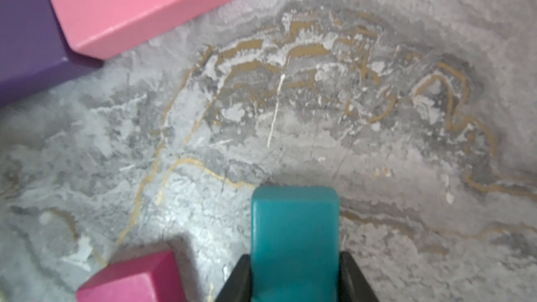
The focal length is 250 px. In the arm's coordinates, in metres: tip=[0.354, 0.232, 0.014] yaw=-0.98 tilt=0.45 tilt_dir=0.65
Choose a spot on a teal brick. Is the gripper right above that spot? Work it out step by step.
Teal brick: pixel (294, 234)
Spot straight below the gripper: (299, 269)
Offset right in the image ≈ -0.001 m
Offset up in the image ≈ 0.018 m
Image right, in the arm's axes = (cos(yaw), sin(yaw)) = (cos(-0.98), sin(-0.98)) = (0.557, -0.830)
Image up, in the arm's axes = (-sin(yaw), cos(yaw)) = (0.830, 0.557)
Move = offset right × image right + offset up × image up = -0.001 × (0.557, -0.830) + 0.018 × (0.830, 0.557) = (0.014, 0.011) m
Target = tip + move = (0.354, 0.232) + (0.014, 0.011) = (0.368, 0.243) m
Length of the move = √(0.014² + 0.011²) = 0.018 m
Lined up (within 0.02 m)? 0.018 < 0.02, so yes
